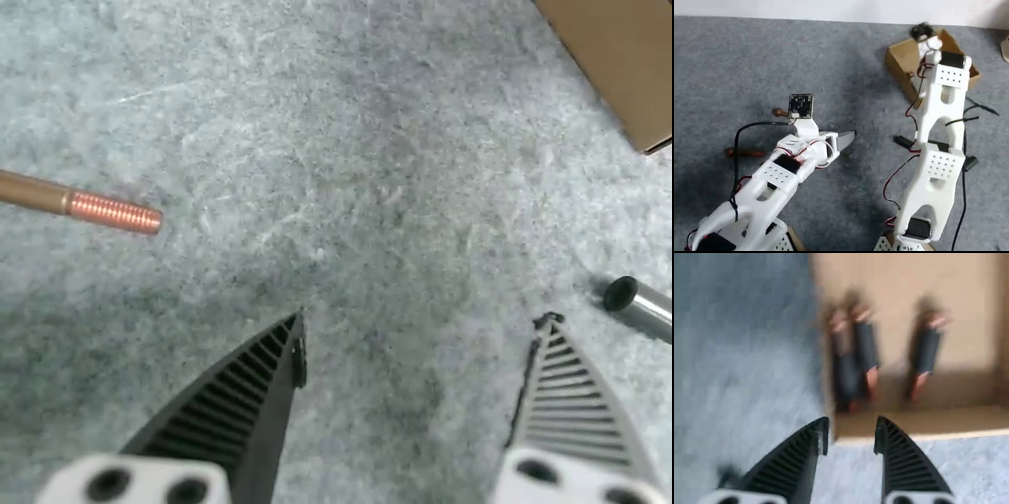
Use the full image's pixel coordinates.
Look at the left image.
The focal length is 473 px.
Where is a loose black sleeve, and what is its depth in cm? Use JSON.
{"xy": [642, 304], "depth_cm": 20.4}
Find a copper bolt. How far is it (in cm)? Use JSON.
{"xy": [83, 203], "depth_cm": 15.6}
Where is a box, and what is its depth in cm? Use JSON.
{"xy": [619, 52], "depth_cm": 23.4}
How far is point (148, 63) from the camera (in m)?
0.185
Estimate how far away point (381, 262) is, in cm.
18.9
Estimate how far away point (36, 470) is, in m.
0.139
